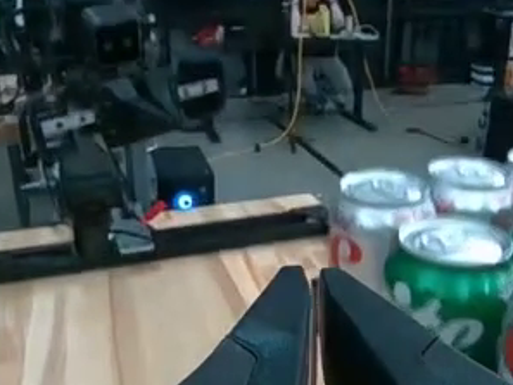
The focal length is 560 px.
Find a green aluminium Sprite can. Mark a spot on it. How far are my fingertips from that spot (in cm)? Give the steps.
Where the fingertips would meet: pixel (325, 297), depth ≈ 10.9 cm
Green aluminium Sprite can: pixel (453, 280), depth ≈ 25.6 cm
Ahead = object depth − fingertip depth = 25.6 − 10.9 = 14.7 cm
Right of the fingertips ≈ 7.3 cm
Down from the fingertips ≈ 1.8 cm
Total distance = √(ahead² + right² + down²) = √(14.7² + 7.3² + 1.8²) = 16.5 cm
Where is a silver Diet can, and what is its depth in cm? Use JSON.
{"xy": [472, 180], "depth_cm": 33.9}
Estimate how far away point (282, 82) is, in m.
4.852
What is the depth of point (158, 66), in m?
0.478
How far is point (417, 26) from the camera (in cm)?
506.2
